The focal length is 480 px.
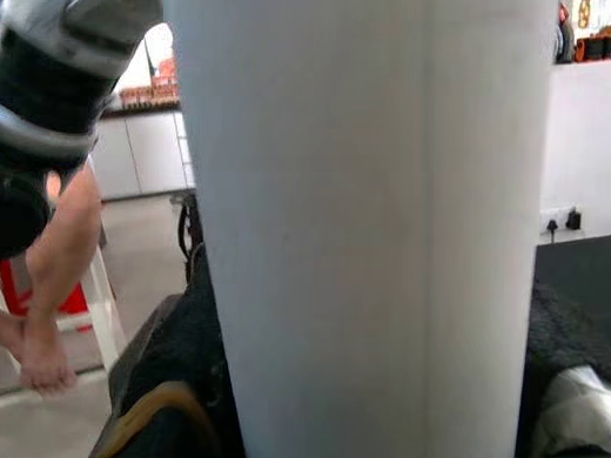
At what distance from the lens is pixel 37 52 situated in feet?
0.751

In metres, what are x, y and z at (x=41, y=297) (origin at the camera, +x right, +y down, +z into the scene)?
(-0.508, 0.132, 0.929)

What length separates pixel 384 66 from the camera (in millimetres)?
52

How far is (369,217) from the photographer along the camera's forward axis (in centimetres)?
5.8

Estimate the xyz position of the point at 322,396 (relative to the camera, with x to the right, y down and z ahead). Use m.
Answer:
(0.002, 0.020, 0.059)

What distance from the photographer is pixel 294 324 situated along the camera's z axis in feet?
0.195

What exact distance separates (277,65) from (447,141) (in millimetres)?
21

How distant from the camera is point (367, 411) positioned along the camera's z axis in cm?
5.9

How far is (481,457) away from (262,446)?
2.8 centimetres

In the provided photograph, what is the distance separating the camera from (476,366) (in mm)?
61

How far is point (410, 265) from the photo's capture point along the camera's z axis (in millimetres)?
60

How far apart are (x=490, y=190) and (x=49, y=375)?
42.15 inches

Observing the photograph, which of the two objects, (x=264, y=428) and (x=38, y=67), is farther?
(x=38, y=67)

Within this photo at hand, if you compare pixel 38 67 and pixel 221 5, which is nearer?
pixel 221 5

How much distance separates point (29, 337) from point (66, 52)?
879 mm

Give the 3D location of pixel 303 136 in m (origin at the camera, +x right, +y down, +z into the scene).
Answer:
(0.000, -0.011, 0.056)

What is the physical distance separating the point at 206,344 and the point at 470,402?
1.39 inches

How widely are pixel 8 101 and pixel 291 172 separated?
0.245 meters

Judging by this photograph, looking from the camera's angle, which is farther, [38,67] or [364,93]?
[38,67]

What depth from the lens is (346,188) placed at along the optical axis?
0.057m

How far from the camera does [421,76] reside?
2.06 inches
